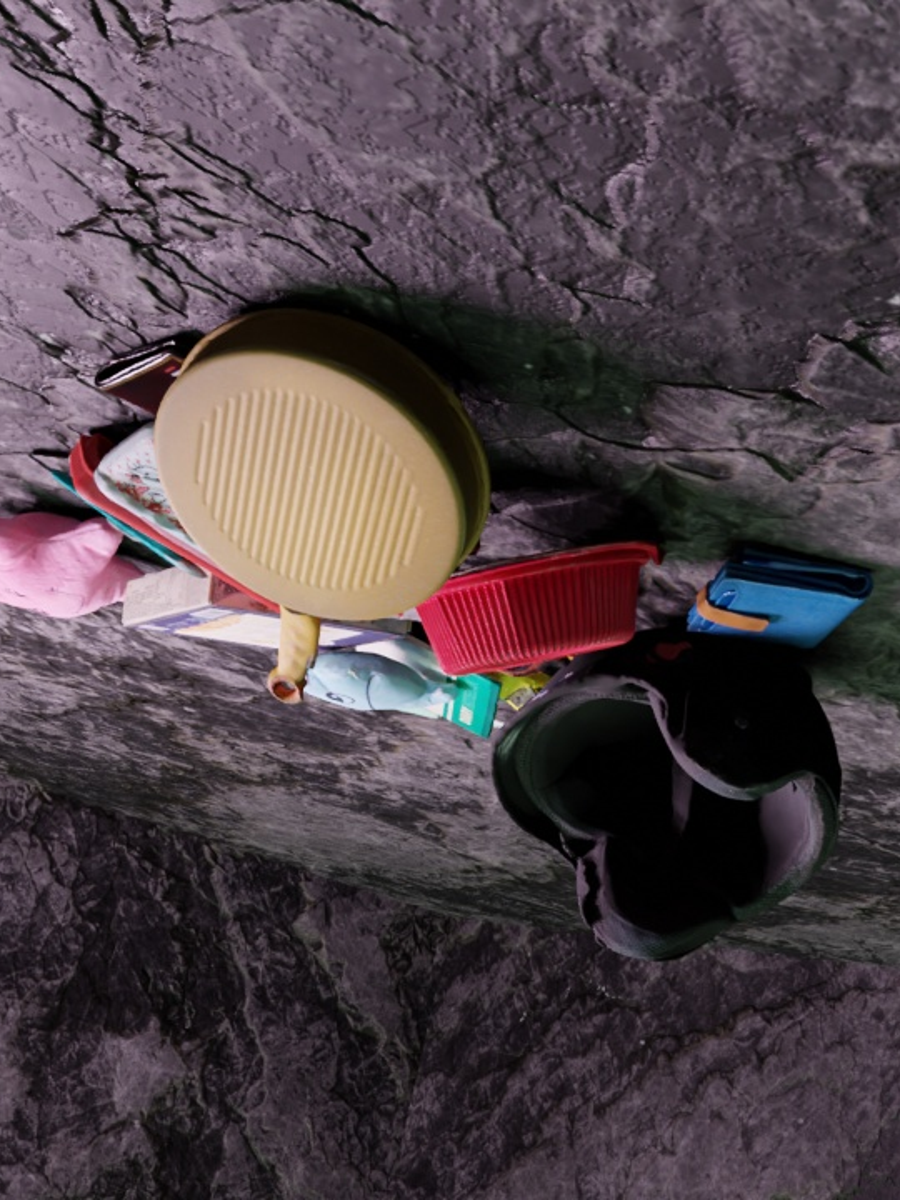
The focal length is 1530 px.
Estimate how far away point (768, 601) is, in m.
1.063
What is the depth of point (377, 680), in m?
1.355
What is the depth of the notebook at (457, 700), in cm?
146.4
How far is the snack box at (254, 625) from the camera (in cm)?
129.2
